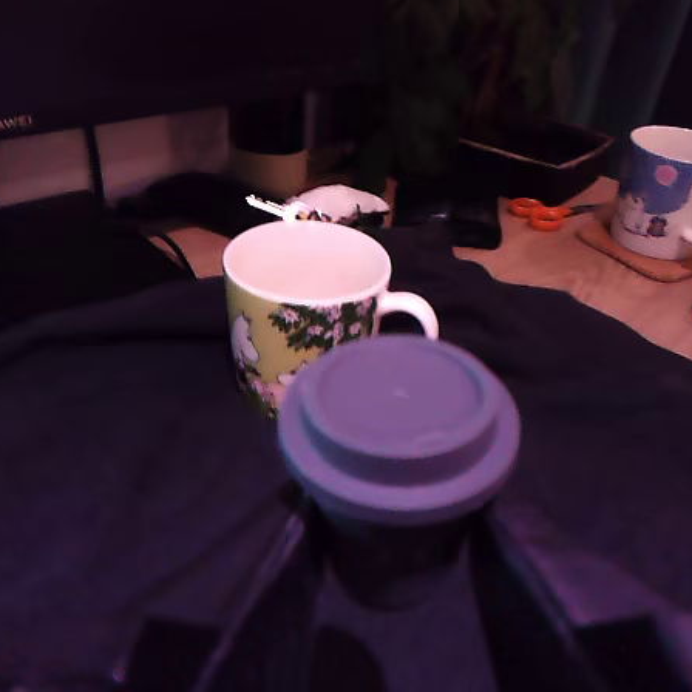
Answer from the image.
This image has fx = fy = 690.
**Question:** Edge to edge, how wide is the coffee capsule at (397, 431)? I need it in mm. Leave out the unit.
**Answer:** 32

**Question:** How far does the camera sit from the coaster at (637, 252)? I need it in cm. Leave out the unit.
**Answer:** 54.6

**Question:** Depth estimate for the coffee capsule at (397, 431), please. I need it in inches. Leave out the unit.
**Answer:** 3.7

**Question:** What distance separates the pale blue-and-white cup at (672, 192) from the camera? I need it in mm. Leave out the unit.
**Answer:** 510

